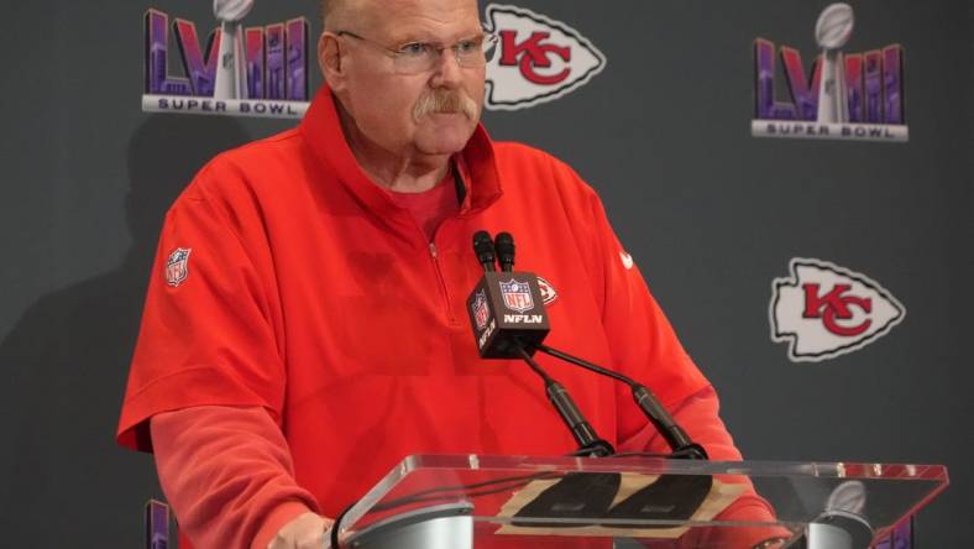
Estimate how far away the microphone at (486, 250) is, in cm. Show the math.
Edge pixels: (481, 230), (488, 271)
Real size across the view ≈ 5.1 cm
Size in pixels = √((488 − 481)² + (271 − 230)²) = 42 px
Focal length ≈ 5250 px
Distance from the camera = focal length × real size ÷ size in pixels = 5250 × 5.1 ÷ 42 = 637.5 cm
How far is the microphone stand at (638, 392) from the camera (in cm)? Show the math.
Edge pixels: (553, 348), (695, 459)
Real size across the view ≈ 21.3 cm
Size in pixels = √((695 − 553)² + (459 − 348)²) = 180 px
Distance from the camera = focal length × real size ÷ size in pixels = 5250 × 21.3 ÷ 180 = 621.2 cm
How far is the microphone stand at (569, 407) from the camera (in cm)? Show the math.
Edge pixels: (522, 350), (609, 455)
Real size across the view ≈ 16.1 cm
Size in pixels = √((609 − 522)² + (455 − 350)²) = 136 px
Distance from the camera = focal length × real size ÷ size in pixels = 5250 × 16.1 ÷ 136 = 621.5 cm
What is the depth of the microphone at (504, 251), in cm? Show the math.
Edge pixels: (502, 231), (509, 272)
Real size across the view ≈ 5.0 cm
Size in pixels = √((509 − 502)² + (272 − 231)²) = 42 px
Distance from the camera = focal length × real size ÷ size in pixels = 5250 × 5.0 ÷ 42 = 625.0 cm
